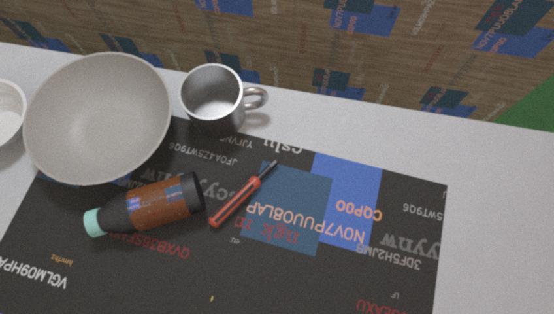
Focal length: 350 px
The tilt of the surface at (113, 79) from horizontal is 45°.
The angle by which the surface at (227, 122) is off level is 89°.
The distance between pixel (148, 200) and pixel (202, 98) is 15.8 centimeters.
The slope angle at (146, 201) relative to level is 2°.
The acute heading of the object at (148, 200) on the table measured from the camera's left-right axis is 18°.
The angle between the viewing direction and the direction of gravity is 20°.
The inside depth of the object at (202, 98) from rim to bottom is 5.7 centimeters.
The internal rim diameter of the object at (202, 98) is 6.9 centimeters.
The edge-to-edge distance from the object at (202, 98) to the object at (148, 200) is 5.2 centimeters.
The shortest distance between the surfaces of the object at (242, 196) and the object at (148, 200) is 0.9 centimeters.
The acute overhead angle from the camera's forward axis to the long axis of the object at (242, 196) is 47°.
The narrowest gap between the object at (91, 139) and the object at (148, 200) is 1.7 centimeters.
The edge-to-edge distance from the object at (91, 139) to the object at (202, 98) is 1.2 centimeters.
